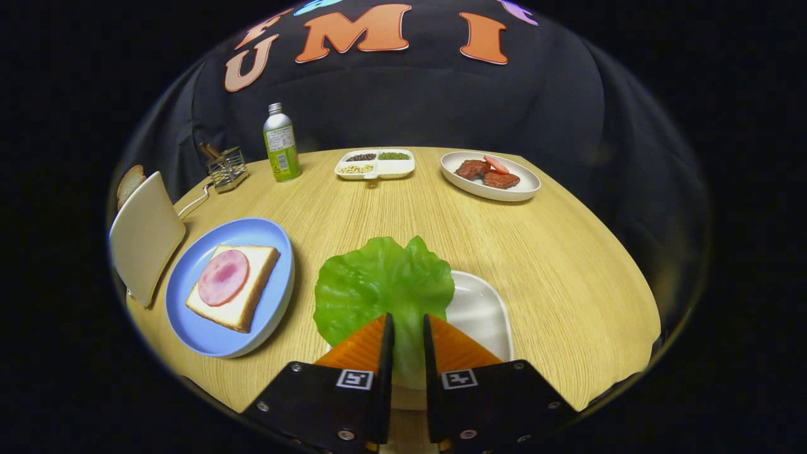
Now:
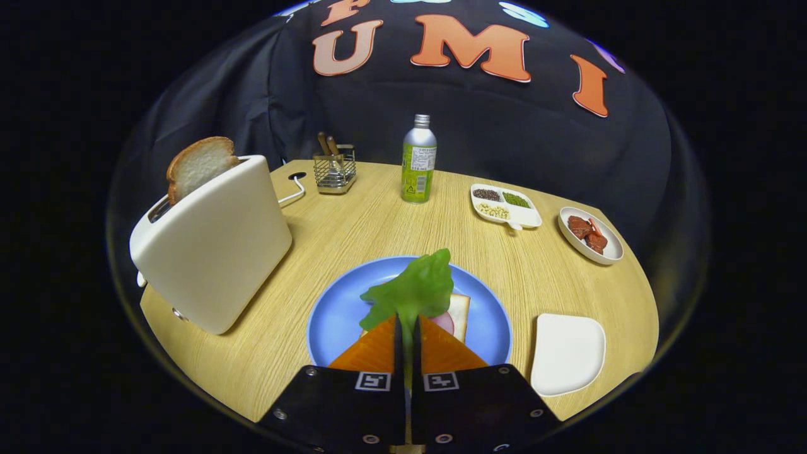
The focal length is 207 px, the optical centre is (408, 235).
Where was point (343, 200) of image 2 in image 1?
[232, 193]
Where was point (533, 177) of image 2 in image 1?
[430, 136]
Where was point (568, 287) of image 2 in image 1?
[437, 230]
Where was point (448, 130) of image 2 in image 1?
[336, 111]
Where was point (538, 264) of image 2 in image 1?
[394, 210]
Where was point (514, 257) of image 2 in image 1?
[363, 207]
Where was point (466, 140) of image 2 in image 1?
[351, 116]
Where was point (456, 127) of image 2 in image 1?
[339, 106]
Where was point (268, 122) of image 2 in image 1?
[192, 142]
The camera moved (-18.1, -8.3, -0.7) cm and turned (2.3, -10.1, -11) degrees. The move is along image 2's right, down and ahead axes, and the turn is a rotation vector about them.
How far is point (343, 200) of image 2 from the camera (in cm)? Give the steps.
In image 1: (232, 193)
Lens distortion: too large to triangulate
Depth: about 42.1 cm
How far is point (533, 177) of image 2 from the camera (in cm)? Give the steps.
In image 1: (430, 136)
Lens distortion: too large to triangulate
Depth: about 57.7 cm
